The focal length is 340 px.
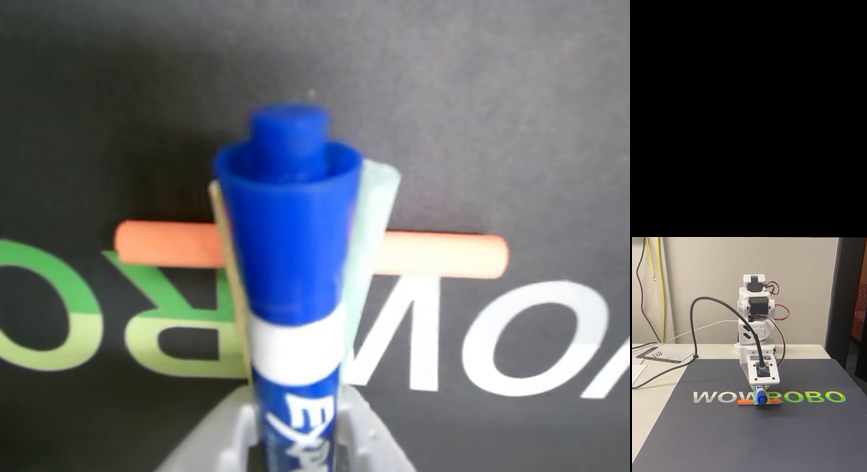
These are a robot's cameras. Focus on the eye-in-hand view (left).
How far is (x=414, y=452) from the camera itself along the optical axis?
108 mm

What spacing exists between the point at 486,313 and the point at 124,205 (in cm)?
8.5

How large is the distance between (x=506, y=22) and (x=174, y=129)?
0.059 metres

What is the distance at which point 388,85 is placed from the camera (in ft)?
0.197

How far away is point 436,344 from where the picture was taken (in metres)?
0.088

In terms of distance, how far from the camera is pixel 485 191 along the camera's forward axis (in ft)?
0.228

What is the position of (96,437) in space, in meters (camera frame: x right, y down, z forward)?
(-0.064, 0.058, 0.101)

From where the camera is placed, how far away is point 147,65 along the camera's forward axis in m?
0.057

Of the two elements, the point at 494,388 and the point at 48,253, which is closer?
the point at 48,253

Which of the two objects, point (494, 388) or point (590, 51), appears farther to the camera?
point (494, 388)

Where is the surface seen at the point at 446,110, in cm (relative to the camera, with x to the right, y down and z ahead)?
(2.4, -2.4, 6.2)

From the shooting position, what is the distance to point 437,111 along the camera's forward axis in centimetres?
6.2

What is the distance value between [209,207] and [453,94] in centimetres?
5.0

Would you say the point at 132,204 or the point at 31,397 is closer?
the point at 132,204

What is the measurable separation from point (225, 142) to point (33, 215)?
1.68 inches

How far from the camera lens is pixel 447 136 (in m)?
0.064

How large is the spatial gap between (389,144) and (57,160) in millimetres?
62

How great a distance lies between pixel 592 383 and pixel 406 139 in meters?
0.092

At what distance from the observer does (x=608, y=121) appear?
0.064m

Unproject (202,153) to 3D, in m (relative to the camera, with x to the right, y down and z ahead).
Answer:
(-0.021, -0.016, 0.064)

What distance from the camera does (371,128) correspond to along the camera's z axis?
0.207 ft
